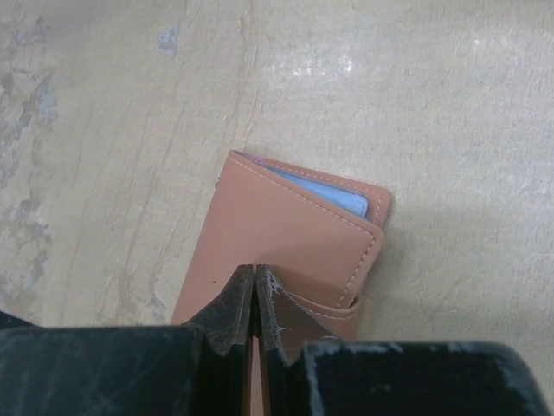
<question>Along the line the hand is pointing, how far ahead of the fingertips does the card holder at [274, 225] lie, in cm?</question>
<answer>1.0</answer>
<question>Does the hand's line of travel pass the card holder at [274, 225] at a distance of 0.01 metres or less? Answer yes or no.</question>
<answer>no</answer>
